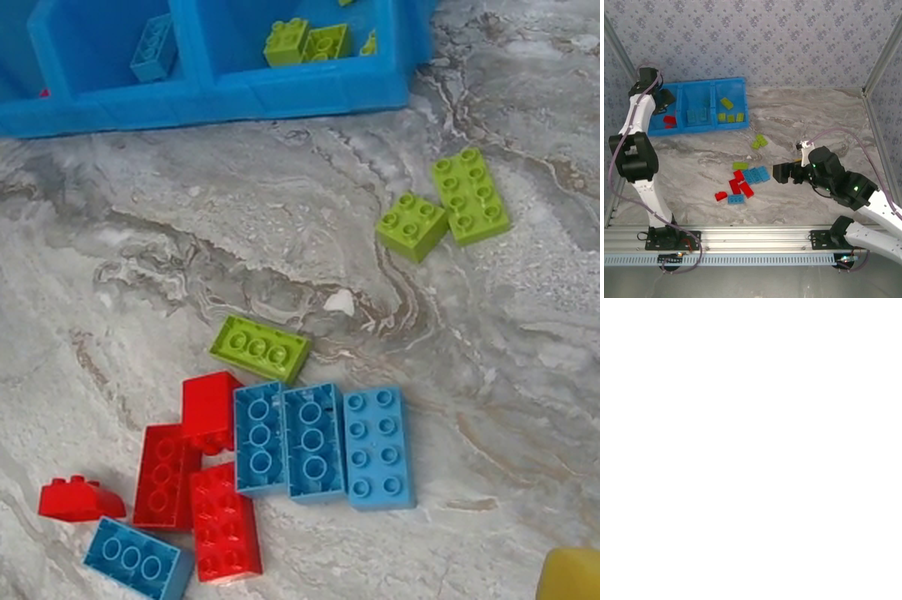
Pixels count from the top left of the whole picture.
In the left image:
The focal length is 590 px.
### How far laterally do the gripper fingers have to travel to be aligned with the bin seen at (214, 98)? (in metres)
Close to 0.022 m to the left.

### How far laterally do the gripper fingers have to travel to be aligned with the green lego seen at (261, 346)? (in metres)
Close to 0.011 m to the right.

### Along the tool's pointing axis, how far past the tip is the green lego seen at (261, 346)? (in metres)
Around 0.282 m forward.

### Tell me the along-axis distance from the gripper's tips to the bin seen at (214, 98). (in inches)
That'd be 16.7 in.

